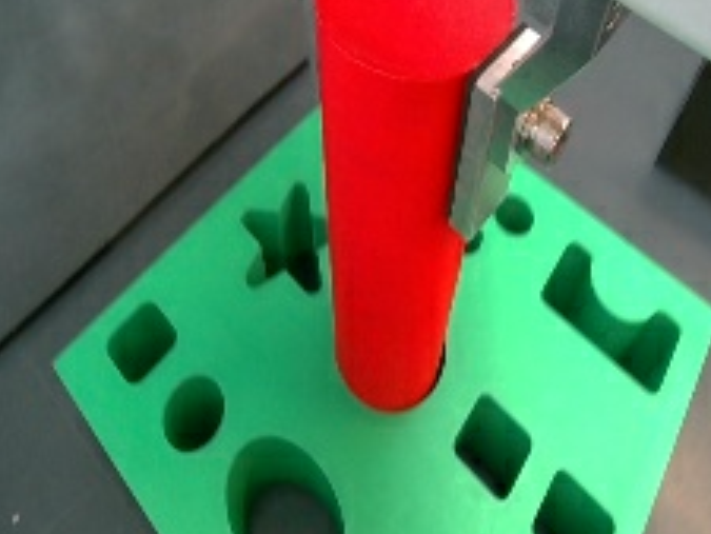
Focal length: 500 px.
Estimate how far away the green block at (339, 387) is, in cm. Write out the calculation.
True span ≈ 25.3 cm
Opposite edges: (114, 307), (653, 499)
Span in pixels = sqrt((653 - 114)^2 + (499 - 307)^2) = 572 px
Distance from the camera = focal length * true span / span in pixels = 500 * 25.3 / 572 = 22.1 cm
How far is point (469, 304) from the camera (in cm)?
24.7
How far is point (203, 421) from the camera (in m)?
0.247
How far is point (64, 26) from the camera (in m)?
0.298
